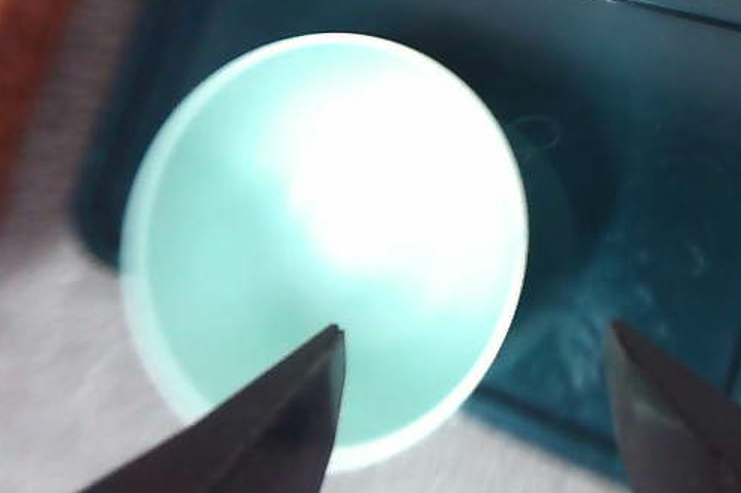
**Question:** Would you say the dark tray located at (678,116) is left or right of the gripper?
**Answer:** right

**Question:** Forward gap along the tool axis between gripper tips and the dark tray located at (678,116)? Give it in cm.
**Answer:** about 11.6cm

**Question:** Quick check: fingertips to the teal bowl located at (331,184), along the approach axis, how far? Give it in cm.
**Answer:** about 12.9cm

